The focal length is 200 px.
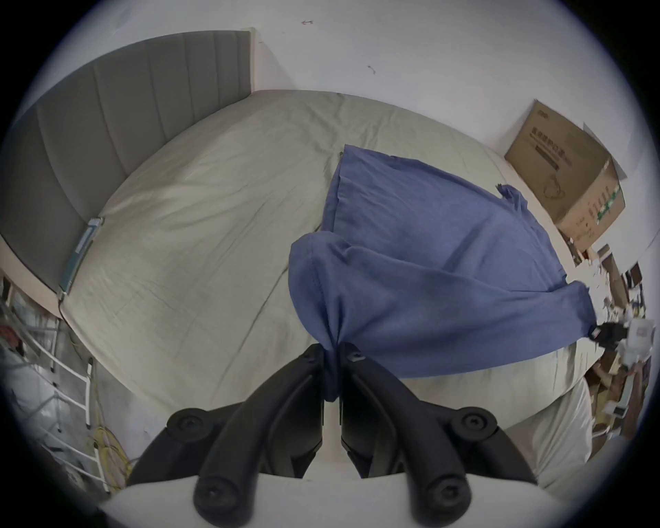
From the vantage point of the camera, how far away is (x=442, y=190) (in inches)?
11.99

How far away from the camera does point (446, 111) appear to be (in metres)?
0.69

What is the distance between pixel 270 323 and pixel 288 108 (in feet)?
2.15

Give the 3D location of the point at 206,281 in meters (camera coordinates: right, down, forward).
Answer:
(-0.127, 0.017, 0.176)

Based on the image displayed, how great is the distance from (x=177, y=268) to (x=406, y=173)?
0.38 meters

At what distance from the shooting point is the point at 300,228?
22.7 cm

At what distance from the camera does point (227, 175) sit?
27.2cm

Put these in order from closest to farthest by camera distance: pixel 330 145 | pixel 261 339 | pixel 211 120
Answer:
1. pixel 261 339
2. pixel 330 145
3. pixel 211 120

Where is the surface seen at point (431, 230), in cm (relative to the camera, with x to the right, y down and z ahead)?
(14.1, -4.7, 24.6)

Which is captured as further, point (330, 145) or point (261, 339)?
point (330, 145)

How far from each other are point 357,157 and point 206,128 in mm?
454

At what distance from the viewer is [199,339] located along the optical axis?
0.476ft

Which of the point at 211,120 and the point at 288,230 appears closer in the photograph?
the point at 288,230

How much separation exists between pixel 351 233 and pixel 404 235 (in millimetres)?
70

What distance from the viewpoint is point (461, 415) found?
0.144 ft

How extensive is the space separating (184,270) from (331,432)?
21.8 cm

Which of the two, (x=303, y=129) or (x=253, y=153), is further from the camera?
(x=303, y=129)

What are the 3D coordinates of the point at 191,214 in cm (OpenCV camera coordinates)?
(-19.1, -7.0, 22.1)

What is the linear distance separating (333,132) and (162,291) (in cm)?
45.6

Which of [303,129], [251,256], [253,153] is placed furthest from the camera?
[303,129]

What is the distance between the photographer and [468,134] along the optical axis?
752mm

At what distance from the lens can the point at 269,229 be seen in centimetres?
22.1

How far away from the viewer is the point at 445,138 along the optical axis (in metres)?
0.55
